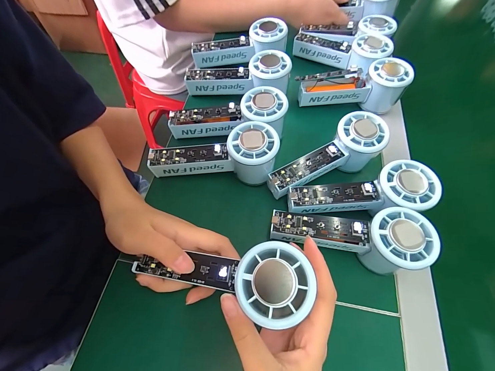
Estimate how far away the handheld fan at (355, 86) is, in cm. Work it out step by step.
Edge pixels: (298, 101), (414, 77)
Physical size ≈ 17.5 cm
Apparent size = √((414 − 298)² + (101 − 77)²) = 118 px
Focal length ≈ 230 px
Distance from the camera = focal length × physical size ÷ apparent size = 230 × 17.5 ÷ 118 = 34.1 cm
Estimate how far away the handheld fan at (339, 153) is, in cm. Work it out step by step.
Edge pixels: (276, 199), (382, 118)
Physical size ≈ 16.6 cm
Apparent size = √((382 − 276)² + (199 − 118)²) = 133 px
Distance from the camera = focal length × physical size ÷ apparent size = 230 × 16.6 ÷ 133 = 28.7 cm
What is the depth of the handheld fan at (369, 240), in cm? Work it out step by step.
Edge pixels: (270, 238), (438, 235)
Physical size ≈ 16.9 cm
Apparent size = √((438 − 270)² + (238 − 235)²) = 168 px
Distance from the camera = focal length × physical size ÷ apparent size = 230 × 16.9 ÷ 168 = 23.1 cm
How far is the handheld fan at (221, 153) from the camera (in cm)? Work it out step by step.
Edge pixels: (149, 149), (274, 160)
Physical size ≈ 15.1 cm
Apparent size = √((274 − 149)² + (160 − 149)²) = 125 px
Distance from the camera = focal length × physical size ÷ apparent size = 230 × 15.1 ÷ 125 = 27.8 cm
